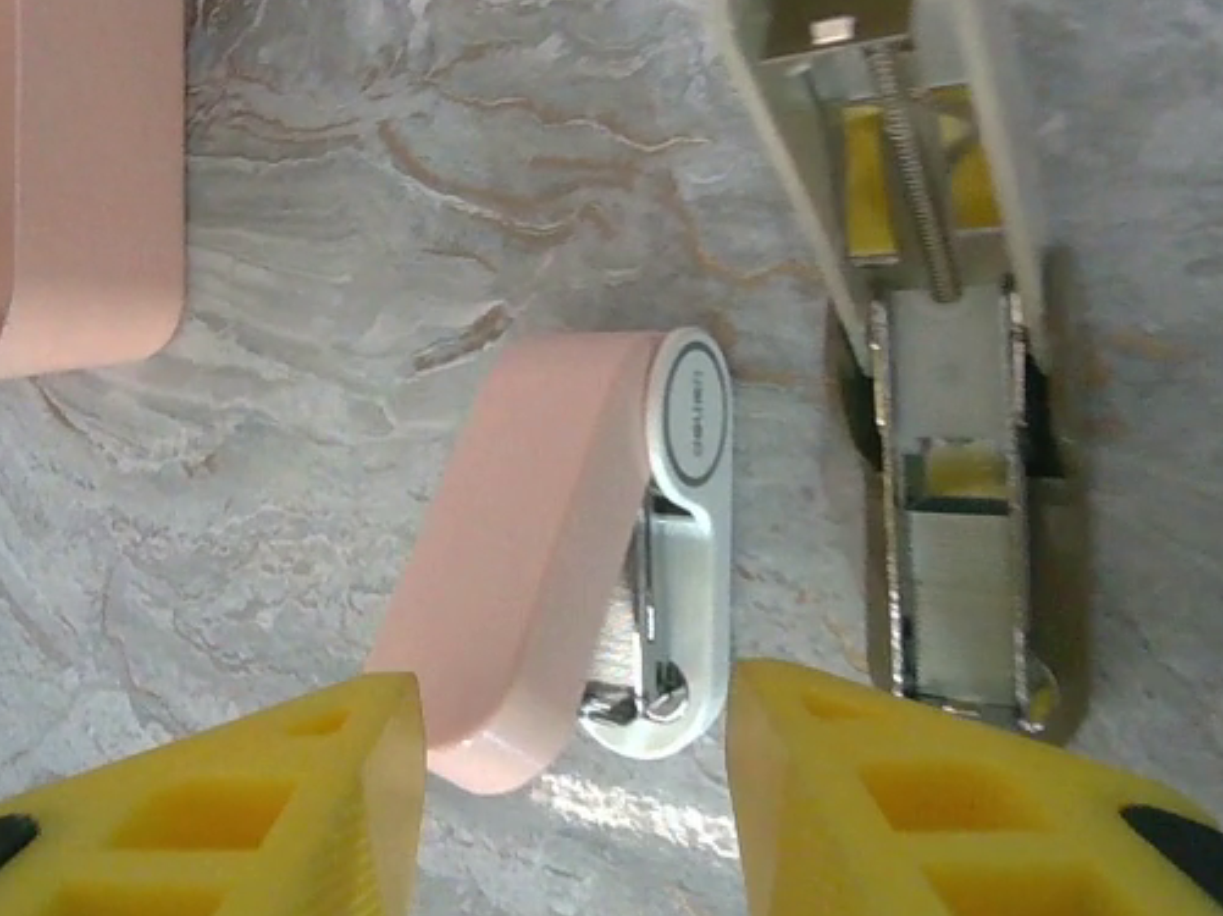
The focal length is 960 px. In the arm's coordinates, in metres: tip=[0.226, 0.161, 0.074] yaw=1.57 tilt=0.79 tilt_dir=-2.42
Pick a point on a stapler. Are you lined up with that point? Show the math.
Stapler: at (562, 570)
Where the gripper would land, going straight down: (796, 623)
Error right in the picture ~ -0.012 m
Error up in the picture ~ 0.012 m
Picture right, in the arm's axes = (cos(yaw), sin(yaw)) = (cos(1.57), sin(1.57)) = (0.001, 1.000)
Picture up, in the arm's axes = (-sin(yaw), cos(yaw)) = (-1.000, 0.001)
Move = error right * picture right + error up * picture up = -0.012 * (0.001, 1.000) + 0.012 * (-1.000, 0.001) = (-0.012, -0.012) m
Target = tip + move = (0.226, 0.161) + (-0.012, -0.012) = (0.214, 0.149) m
Distance to move = sqrt((-0.012)**2 + (-0.012)**2) = 0.017 m
Lined up (within 0.02 m)? 0.017 < 0.02, so yes
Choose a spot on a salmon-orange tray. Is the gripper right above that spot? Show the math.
Salmon-orange tray: at (50, 57)
Where the gripper would land, going straight down: (796, 623)
Error right in the picture ~ -0.135 m
Error up in the picture ~ 0.109 m
Picture right, in the arm's axes = (cos(yaw), sin(yaw)) = (cos(1.57), sin(1.57)) = (0.001, 1.000)
Picture up, in the arm's axes = (-sin(yaw), cos(yaw)) = (-1.000, 0.001)
Move = error right * picture right + error up * picture up = -0.135 * (0.001, 1.000) + 0.109 * (-1.000, 0.001) = (-0.109, -0.135) m
Target = tip + move = (0.226, 0.161) + (-0.109, -0.135) = (0.117, 0.026) m
Distance to move = sqrt((-0.109)**2 + (-0.135)**2) = 0.174 m
Lined up (within 0.02 m)? 0.174 >= 0.02, so no
